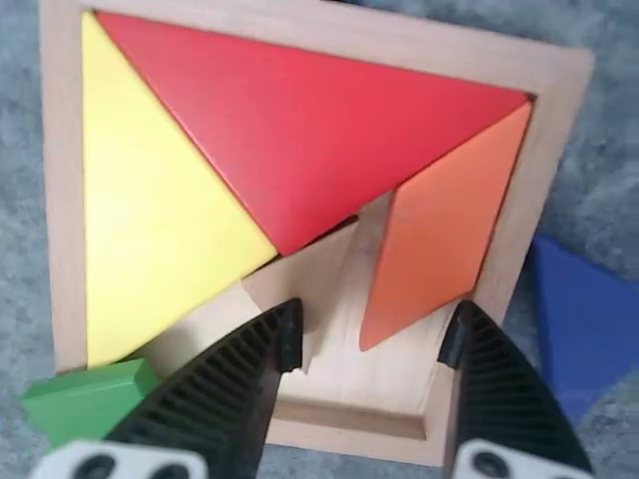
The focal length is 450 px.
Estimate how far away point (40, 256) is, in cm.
12.3
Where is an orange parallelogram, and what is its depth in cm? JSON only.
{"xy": [439, 225], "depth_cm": 11.9}
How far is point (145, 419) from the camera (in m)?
0.082
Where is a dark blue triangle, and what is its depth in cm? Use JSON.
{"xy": [584, 319], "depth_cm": 12.6}
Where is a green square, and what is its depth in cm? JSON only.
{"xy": [85, 398], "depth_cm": 12.8}
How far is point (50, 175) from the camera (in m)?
0.113
